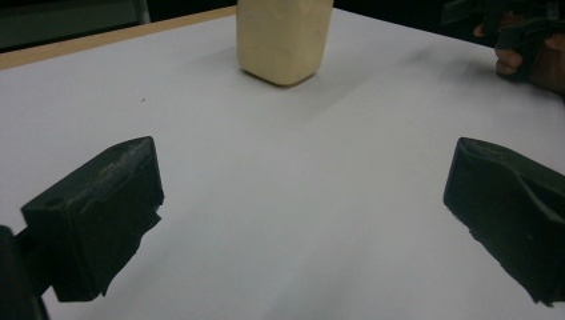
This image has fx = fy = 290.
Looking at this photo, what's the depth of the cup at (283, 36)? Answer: 0.282m
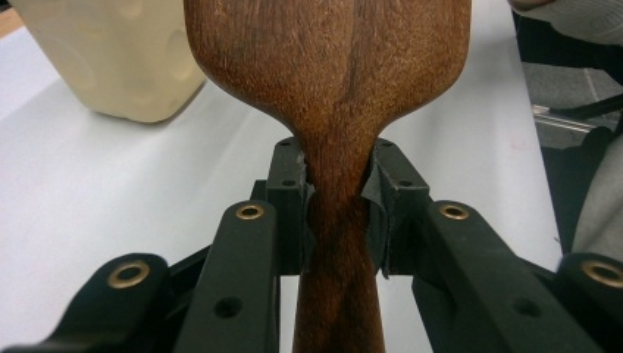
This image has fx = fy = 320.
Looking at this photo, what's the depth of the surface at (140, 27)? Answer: 0.188m
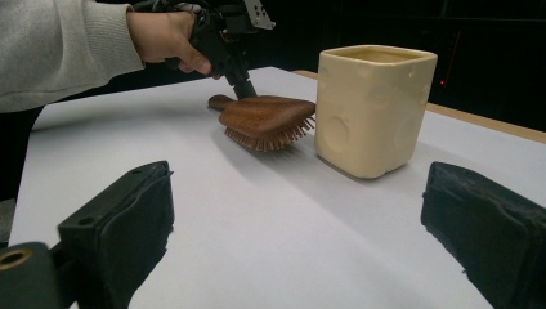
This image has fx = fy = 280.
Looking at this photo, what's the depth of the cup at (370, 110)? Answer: 0.227m
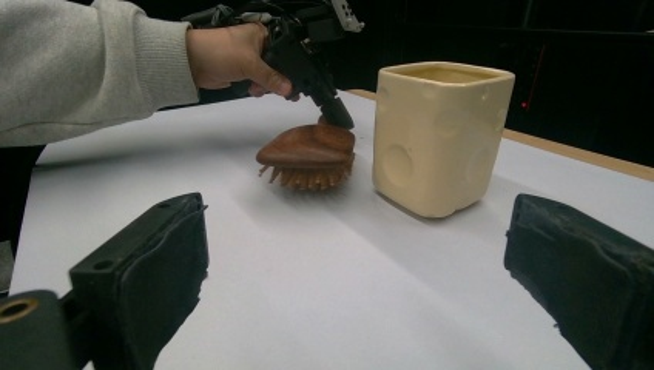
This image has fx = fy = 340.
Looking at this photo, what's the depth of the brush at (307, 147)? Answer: 0.287m
